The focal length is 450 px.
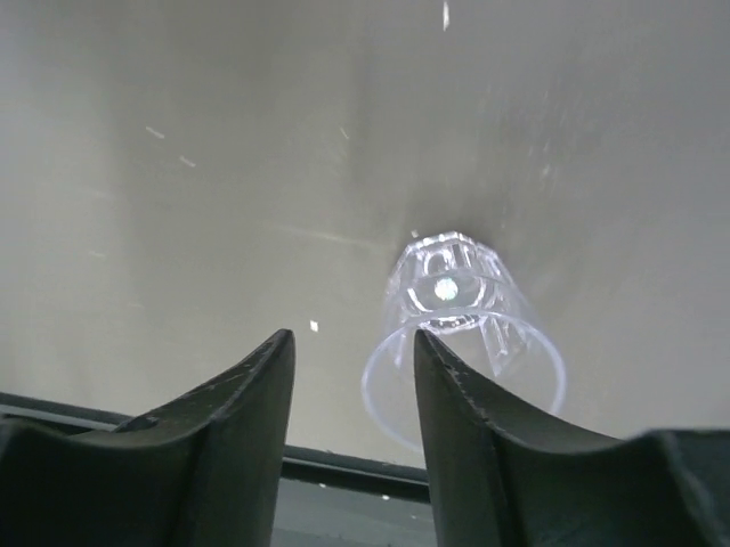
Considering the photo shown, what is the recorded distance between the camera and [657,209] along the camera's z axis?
0.764 feet

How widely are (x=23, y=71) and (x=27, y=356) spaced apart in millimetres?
206

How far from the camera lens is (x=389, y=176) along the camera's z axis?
237mm

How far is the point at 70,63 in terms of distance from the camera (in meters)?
0.223

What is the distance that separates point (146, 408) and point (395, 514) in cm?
22.0

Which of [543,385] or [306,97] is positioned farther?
[543,385]

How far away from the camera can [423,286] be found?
0.263 metres

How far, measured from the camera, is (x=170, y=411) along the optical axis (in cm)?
8.1

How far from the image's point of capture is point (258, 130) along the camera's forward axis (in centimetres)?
23.2

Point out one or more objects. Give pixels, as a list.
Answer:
- clear glass tumbler (456, 331)

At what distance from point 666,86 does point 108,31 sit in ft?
0.872

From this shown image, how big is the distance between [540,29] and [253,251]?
187 millimetres

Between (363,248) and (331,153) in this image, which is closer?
(331,153)

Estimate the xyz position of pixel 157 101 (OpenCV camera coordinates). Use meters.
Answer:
(-0.107, -0.091, 0.229)

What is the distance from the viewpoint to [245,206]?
253mm

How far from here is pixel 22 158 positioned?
25.0 centimetres

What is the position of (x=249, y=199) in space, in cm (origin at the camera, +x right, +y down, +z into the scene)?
(-6.5, -4.4, 25.1)

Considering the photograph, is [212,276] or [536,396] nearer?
[212,276]
